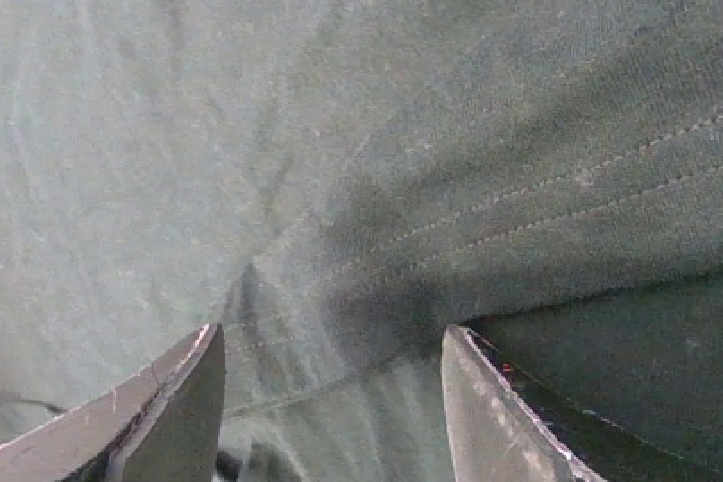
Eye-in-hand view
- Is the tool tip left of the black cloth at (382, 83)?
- yep
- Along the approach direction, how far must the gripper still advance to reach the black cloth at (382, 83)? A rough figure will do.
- Approximately 2 inches.
